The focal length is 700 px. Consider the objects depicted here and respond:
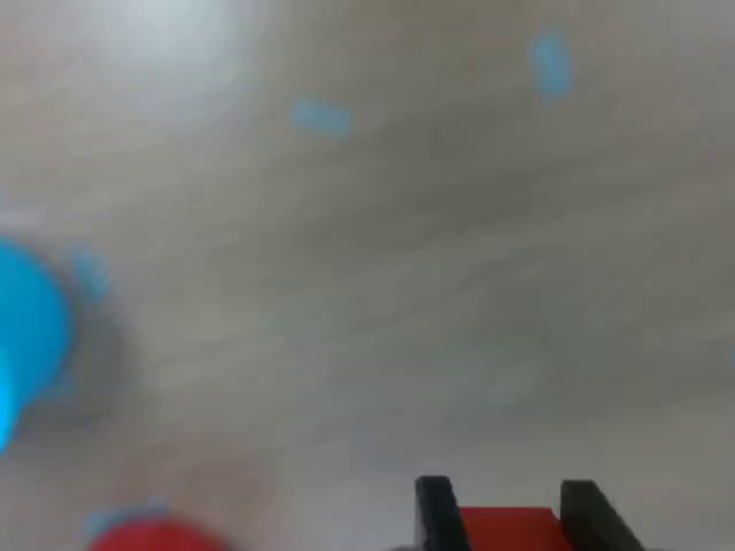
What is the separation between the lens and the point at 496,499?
1.113 ft

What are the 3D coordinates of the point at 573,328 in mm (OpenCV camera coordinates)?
(91, 22, 309)

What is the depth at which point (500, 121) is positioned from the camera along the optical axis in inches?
11.05

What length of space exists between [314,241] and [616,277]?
13.0 cm

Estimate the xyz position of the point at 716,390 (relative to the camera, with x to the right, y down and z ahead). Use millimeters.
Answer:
(156, 51, 317)

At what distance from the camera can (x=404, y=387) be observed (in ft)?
1.05

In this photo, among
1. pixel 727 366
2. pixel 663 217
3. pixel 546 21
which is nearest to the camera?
pixel 546 21

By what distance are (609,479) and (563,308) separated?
0.09 meters

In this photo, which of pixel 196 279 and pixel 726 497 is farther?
pixel 726 497

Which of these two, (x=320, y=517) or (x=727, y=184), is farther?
(x=320, y=517)

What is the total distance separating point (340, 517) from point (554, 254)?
16.4 cm

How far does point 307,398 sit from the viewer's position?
0.32 metres

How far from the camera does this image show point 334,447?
33.2cm

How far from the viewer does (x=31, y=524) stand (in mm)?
350

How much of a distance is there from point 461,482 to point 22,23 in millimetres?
272

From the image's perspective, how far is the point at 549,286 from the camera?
30.3cm

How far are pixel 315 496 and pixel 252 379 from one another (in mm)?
68

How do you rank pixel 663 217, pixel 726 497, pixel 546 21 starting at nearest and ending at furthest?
pixel 546 21, pixel 663 217, pixel 726 497

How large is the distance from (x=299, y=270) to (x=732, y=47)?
191 mm

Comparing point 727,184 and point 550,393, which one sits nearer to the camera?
point 727,184

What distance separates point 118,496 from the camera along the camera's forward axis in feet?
1.13

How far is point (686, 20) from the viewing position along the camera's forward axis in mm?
267

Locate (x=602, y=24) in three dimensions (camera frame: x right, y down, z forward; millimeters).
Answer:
(89, -96, 268)
